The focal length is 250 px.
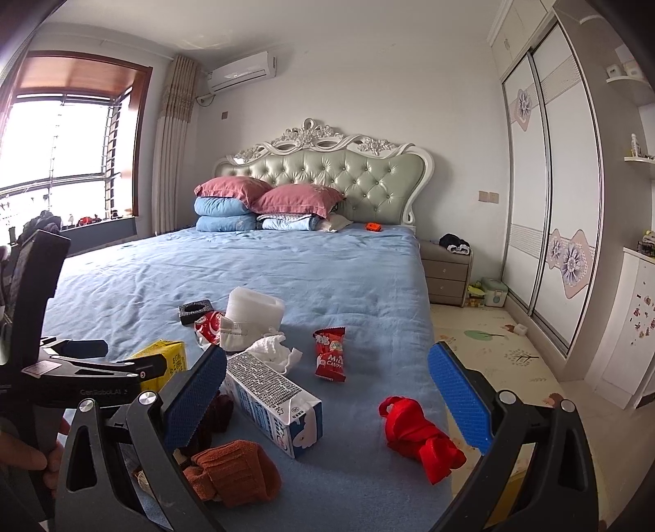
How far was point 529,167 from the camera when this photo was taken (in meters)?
1.271

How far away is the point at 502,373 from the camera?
3.090 ft

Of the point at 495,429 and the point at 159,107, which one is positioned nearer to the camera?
the point at 495,429

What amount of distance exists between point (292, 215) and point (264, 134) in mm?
1107

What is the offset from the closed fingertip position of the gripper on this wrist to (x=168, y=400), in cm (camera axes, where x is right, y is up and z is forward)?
(-5.5, -0.6, -6.4)

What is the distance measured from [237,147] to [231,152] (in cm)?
8.8

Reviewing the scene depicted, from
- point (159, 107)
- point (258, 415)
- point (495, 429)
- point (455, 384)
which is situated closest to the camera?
point (495, 429)

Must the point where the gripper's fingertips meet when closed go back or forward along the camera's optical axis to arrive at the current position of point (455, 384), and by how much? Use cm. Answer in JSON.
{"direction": "back", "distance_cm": 4.4}

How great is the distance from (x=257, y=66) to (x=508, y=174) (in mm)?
2629

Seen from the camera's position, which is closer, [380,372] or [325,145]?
[380,372]

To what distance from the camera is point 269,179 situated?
2.189 meters

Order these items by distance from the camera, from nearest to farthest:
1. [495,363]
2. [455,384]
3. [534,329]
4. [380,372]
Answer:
[455,384] → [380,372] → [495,363] → [534,329]

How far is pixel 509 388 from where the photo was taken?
2.734 ft

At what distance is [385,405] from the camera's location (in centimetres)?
21.7

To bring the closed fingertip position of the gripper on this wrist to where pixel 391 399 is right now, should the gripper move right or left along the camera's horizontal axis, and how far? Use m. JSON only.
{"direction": "right", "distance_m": 0.062}

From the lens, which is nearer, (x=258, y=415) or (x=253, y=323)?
(x=258, y=415)

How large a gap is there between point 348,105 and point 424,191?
1033 mm

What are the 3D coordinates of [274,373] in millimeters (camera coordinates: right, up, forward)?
(-46, -89, 213)

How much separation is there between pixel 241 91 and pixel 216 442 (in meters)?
3.028

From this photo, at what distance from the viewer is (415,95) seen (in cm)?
169.0

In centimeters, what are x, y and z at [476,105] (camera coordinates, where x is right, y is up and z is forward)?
(131.6, 148.7, 153.6)

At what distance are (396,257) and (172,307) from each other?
79.2cm

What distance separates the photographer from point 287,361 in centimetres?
27.6

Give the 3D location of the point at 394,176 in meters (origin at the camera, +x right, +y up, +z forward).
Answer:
(0.543, 0.787, 1.860)

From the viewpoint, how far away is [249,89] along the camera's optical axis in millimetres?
2084

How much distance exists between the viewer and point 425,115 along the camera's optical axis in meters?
1.724

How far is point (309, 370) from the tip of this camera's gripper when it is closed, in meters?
0.197
